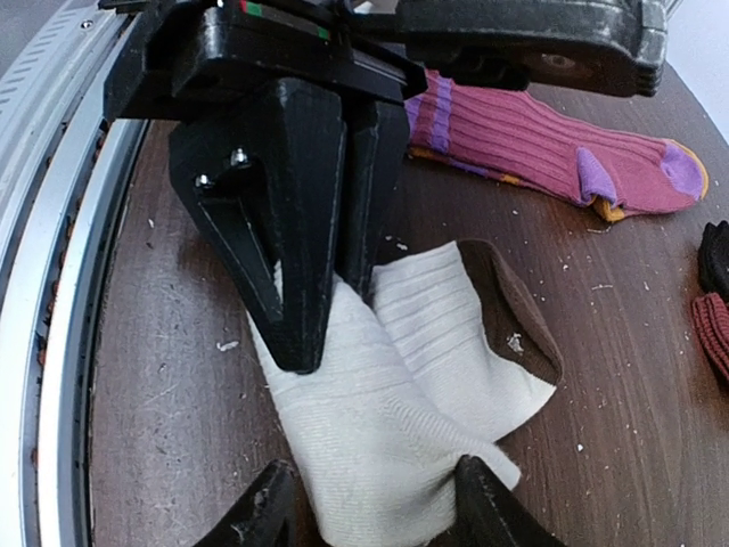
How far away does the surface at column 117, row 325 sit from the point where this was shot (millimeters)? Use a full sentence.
Along the camera's viewing axis, the surface at column 117, row 325 is 126 mm out.
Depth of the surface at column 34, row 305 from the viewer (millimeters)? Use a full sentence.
Along the camera's viewing axis, the surface at column 34, row 305 is 117 mm out.
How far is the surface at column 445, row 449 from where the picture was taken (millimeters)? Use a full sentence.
The surface at column 445, row 449 lies at roughly 95 mm from the camera.
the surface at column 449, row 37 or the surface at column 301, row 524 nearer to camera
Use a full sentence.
Measured from the camera, the closer of the surface at column 449, row 37 and the surface at column 301, row 524 is the surface at column 449, row 37.
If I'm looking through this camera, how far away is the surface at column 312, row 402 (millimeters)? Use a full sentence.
The surface at column 312, row 402 lies at roughly 103 mm from the camera.
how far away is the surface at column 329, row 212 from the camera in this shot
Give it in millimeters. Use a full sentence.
The camera is separated from the surface at column 329, row 212 by 98 mm.
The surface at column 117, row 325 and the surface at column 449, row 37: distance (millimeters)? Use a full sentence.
Measured in 3D, the distance from the surface at column 117, row 325 to the surface at column 449, row 37 is 143 mm.
